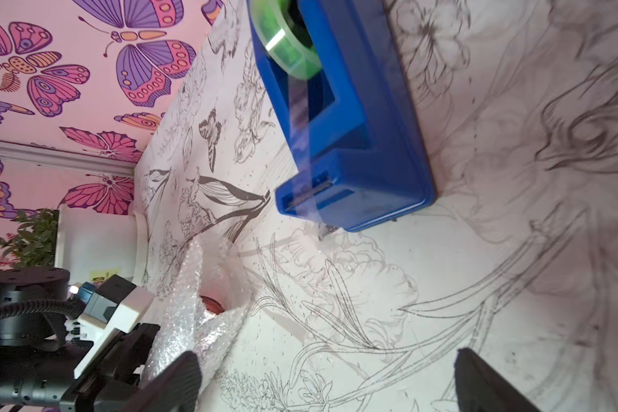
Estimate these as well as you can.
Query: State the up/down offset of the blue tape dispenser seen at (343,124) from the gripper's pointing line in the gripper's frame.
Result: 6.7 centimetres up in the tool frame.
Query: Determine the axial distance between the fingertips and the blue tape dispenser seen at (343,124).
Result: Looks like 6.4 centimetres.
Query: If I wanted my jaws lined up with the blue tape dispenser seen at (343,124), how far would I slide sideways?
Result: For the blue tape dispenser seen at (343,124): 0.7 centimetres right.
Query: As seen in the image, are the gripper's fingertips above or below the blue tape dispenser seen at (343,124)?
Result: The gripper's fingertips appear below the blue tape dispenser seen at (343,124) in the image.
